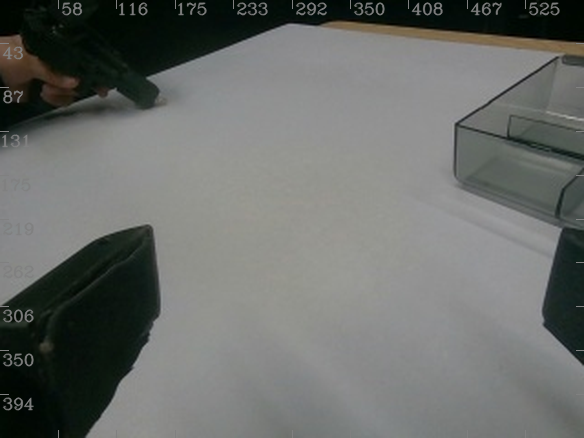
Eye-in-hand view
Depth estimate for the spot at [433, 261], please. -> 0.204 meters
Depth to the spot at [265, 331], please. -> 0.191 meters
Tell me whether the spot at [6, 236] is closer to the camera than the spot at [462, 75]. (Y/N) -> Y
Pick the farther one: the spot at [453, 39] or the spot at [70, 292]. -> the spot at [453, 39]
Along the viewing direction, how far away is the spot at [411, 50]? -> 0.453 meters
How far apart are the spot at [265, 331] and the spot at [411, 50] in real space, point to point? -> 0.393 meters
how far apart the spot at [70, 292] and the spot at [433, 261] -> 0.177 meters
